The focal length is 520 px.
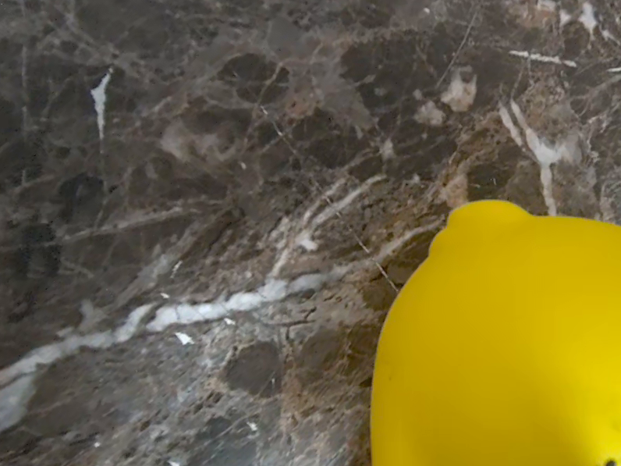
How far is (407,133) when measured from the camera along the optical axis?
18.2 cm

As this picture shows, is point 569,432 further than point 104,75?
No

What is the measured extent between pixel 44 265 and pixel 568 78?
7.14 inches

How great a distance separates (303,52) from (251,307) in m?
0.078

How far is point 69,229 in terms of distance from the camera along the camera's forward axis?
172 millimetres

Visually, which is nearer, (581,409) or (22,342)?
(581,409)

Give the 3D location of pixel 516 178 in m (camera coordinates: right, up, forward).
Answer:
(0.077, 0.019, 0.187)

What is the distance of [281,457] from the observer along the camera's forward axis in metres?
0.178

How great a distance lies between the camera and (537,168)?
0.187 m

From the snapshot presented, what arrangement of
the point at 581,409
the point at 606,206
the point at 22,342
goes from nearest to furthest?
the point at 581,409 < the point at 22,342 < the point at 606,206

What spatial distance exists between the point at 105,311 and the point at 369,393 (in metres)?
0.080

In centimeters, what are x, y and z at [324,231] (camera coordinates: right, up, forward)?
(0.6, 0.1, 17.9)

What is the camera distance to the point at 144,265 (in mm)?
173

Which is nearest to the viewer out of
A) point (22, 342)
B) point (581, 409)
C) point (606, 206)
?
point (581, 409)

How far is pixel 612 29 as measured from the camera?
191mm

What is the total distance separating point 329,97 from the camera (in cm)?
17.9

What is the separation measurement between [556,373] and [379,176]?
0.100m

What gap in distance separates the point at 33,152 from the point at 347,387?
0.108 metres

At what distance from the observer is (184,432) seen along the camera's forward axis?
0.175m

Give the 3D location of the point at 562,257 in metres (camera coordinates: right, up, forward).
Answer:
(0.055, -0.005, 0.106)

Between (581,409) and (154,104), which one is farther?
(154,104)

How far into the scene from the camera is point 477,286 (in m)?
0.114

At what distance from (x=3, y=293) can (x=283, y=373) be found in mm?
75
